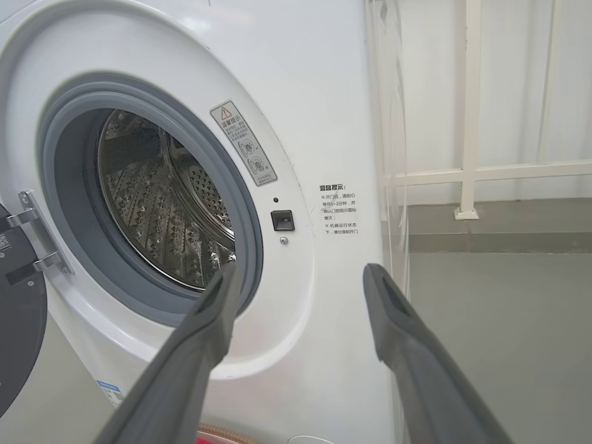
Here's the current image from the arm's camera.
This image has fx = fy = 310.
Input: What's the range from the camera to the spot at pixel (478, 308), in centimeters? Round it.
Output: The camera is 74 centimeters from the spot at pixel (478, 308).
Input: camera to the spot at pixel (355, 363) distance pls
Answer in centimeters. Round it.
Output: The spot at pixel (355, 363) sits about 32 centimeters away.
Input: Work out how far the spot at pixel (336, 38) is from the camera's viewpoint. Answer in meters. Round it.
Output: Close to 0.20 meters.
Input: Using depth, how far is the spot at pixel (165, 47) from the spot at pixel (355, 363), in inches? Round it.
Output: Roughly 14 inches.
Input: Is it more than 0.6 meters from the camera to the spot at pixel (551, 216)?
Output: yes
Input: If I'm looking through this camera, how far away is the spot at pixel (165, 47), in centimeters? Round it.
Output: Estimated at 26 centimeters.
